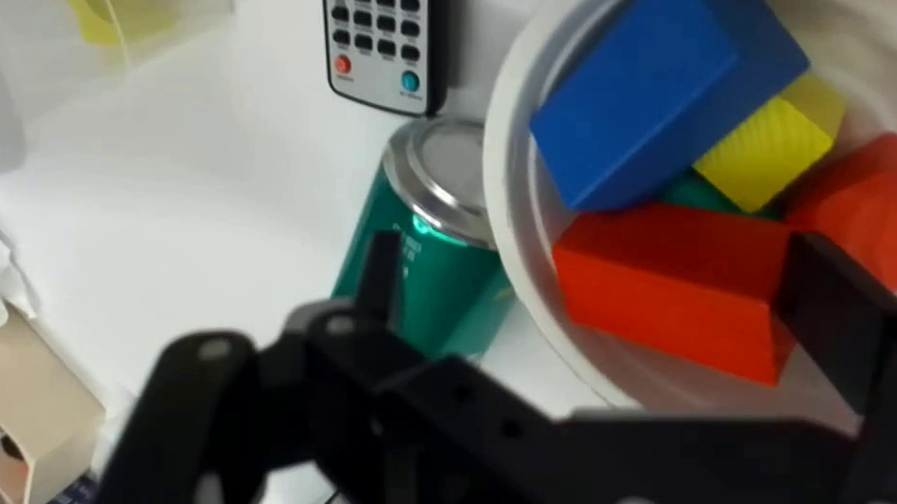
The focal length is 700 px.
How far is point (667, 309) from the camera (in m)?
0.17
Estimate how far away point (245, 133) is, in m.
0.34
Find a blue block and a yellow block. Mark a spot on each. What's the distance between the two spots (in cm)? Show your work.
Blue block: at (697, 54), depth ≈ 14.8 cm
Yellow block: at (782, 138), depth ≈ 17.2 cm
Offset across the image ≈ 3.3 cm
Depth offset = 17.2 - 14.8 = 2.4 cm
Total distance = √(offset across the image² + depth offset²) = √(3.3² + 2.4²) = 4.1 cm
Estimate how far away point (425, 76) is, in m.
0.24
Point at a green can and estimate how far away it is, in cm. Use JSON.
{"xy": [426, 193], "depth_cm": 21.6}
